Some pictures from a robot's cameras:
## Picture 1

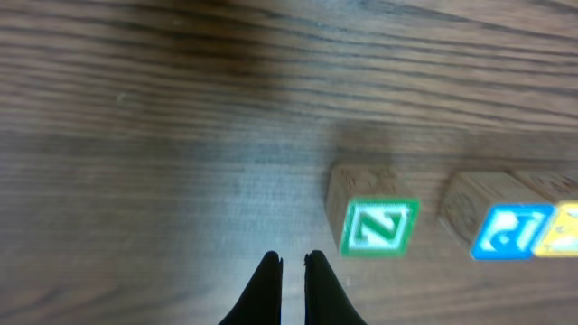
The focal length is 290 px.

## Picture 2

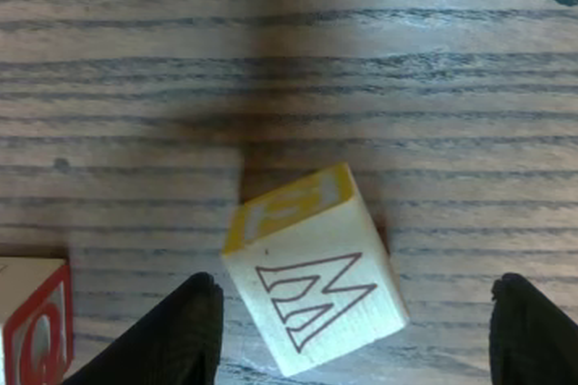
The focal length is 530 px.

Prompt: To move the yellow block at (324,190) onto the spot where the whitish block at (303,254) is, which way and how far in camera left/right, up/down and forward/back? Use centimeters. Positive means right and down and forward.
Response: [-0.4, +1.1, -1.2]

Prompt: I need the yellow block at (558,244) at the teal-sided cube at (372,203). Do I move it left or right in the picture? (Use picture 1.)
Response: left

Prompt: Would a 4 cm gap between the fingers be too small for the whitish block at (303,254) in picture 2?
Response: Nope

